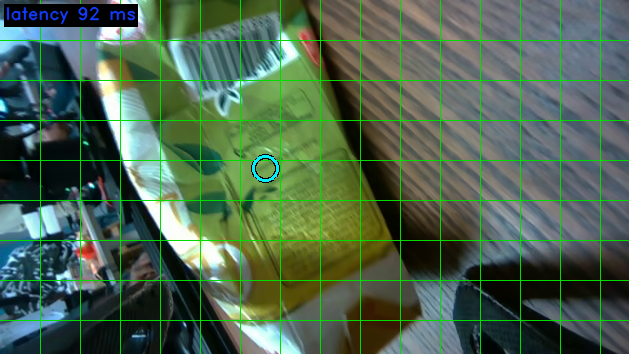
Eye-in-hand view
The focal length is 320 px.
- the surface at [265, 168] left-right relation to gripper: left
